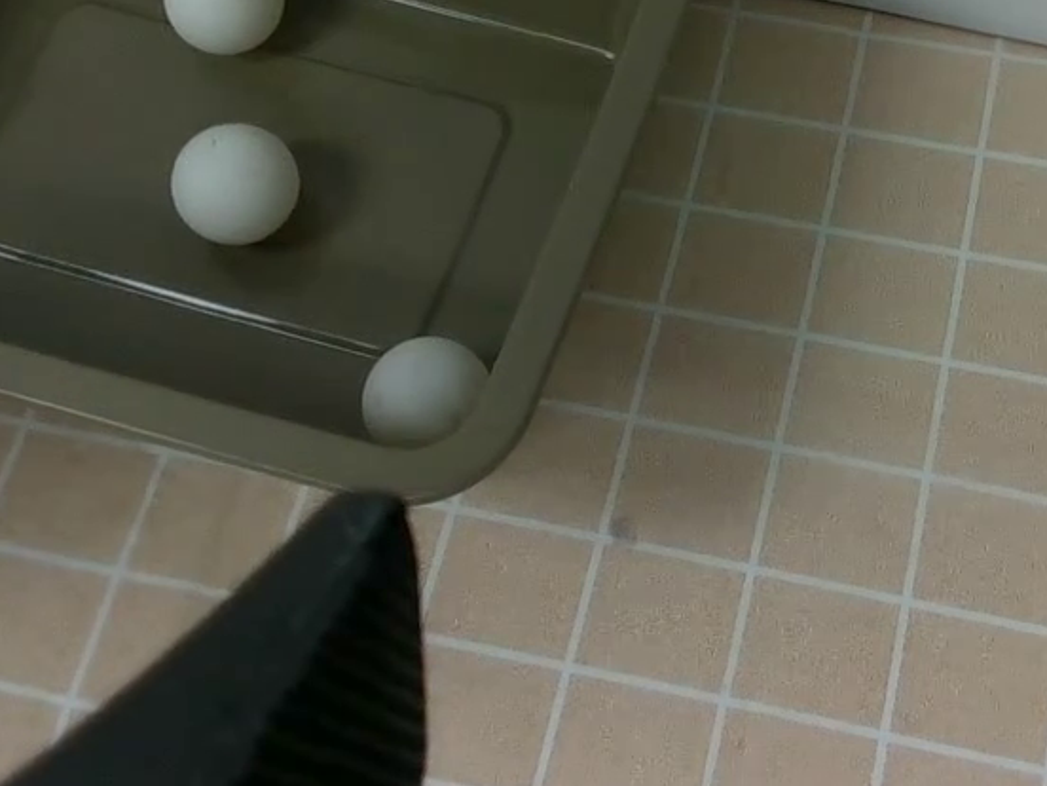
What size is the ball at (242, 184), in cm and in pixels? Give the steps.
Real span ≈ 4.0 cm
Opposite edges: (171, 184), (298, 184)
Span in the image = 298 - 171 = 127 px
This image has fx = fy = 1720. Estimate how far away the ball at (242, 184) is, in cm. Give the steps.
Depth = focal length * real span / span in the image = 1720 * 4.0 / 127 = 54.2 cm
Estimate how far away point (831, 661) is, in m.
0.513
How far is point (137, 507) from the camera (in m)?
0.544
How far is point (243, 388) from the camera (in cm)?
56.2
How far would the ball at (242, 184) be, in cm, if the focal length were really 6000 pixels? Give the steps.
Depth = focal length * real span / span in the image = 6000 * 4.0 / 127 = 189.0 cm
